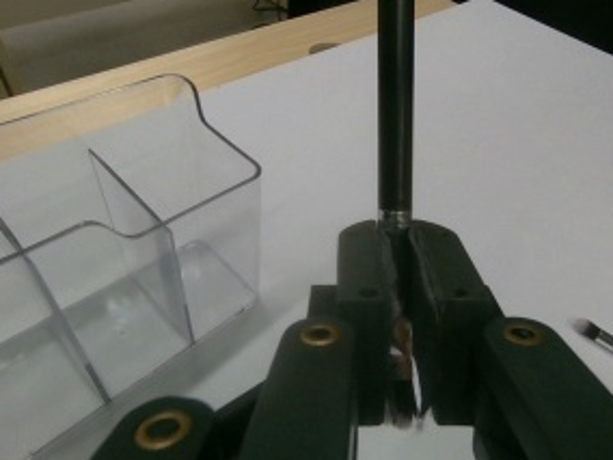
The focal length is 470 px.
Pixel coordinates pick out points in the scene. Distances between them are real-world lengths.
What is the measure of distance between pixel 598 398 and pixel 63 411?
189mm

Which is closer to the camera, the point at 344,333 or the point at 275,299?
the point at 344,333

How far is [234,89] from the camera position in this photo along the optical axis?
0.38 m

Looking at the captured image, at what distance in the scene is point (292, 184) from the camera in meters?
0.31

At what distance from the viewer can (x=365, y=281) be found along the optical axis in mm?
83

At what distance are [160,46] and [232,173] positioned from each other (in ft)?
5.83

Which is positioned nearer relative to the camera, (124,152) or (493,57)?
(124,152)

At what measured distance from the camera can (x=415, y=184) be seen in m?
0.32

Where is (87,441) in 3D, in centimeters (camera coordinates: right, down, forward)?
(-8.8, 8.5, 19.7)

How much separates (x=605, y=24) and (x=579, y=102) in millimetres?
674

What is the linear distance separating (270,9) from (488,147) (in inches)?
74.83

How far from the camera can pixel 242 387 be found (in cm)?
21.5

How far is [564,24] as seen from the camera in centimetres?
97.5

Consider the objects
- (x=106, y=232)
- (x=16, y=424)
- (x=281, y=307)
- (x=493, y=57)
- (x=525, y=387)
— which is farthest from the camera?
(x=493, y=57)

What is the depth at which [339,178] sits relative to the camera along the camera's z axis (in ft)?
1.05

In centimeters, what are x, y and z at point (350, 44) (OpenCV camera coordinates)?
(4.4, -18.2, 45.7)

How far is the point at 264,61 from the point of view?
0.46 meters
